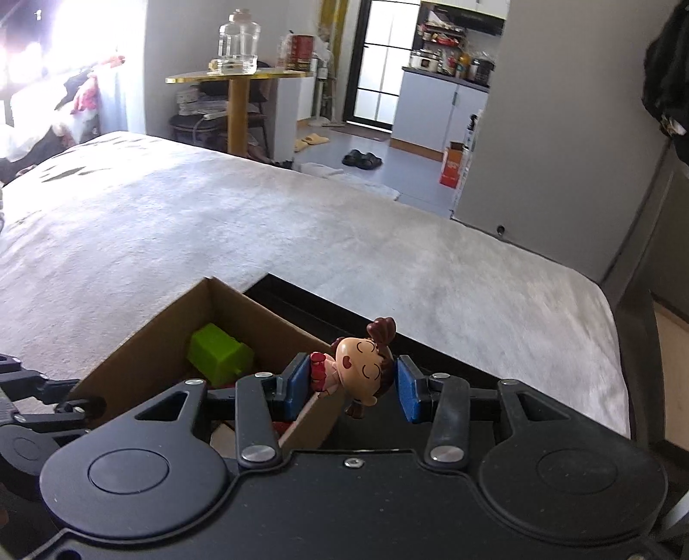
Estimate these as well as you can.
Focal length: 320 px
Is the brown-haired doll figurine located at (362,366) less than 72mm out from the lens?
no
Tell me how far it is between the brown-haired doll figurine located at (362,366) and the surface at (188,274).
359mm
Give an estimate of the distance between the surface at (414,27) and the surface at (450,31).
356mm
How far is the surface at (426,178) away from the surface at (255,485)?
2179mm
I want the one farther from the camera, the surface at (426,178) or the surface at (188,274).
the surface at (426,178)
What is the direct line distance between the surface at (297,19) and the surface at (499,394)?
2014mm
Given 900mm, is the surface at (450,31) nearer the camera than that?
no
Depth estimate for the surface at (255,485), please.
47mm
